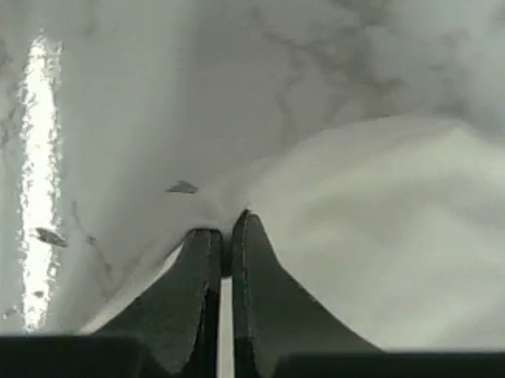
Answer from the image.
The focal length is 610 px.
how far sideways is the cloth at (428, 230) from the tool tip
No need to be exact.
Right 96 millimetres.

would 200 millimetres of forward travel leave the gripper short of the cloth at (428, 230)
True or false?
False.

